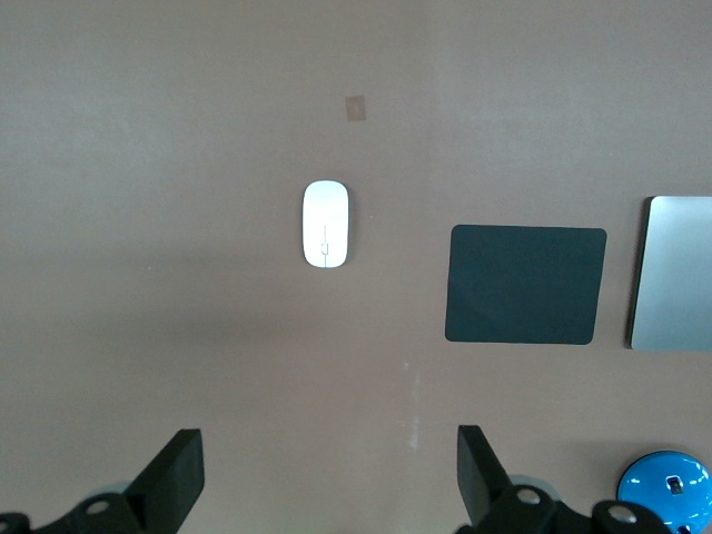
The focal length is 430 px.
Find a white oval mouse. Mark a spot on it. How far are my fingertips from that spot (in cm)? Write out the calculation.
Where the fingertips would meet: at (332, 434), depth ≈ 16.4 cm
White oval mouse: at (325, 221), depth ≈ 55.4 cm
Forward = object depth − fingertip depth = 55.4 − 16.4 = 39.0 cm
Right of the fingertips ≈ -3.3 cm
Down from the fingertips ≈ -12.6 cm
Straight-line distance = √(forward² + right² + down²) = √(39.0² + (-3.3)² + (-12.6)²) = 41.1 cm
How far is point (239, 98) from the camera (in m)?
0.54
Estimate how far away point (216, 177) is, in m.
0.56
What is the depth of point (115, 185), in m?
0.56
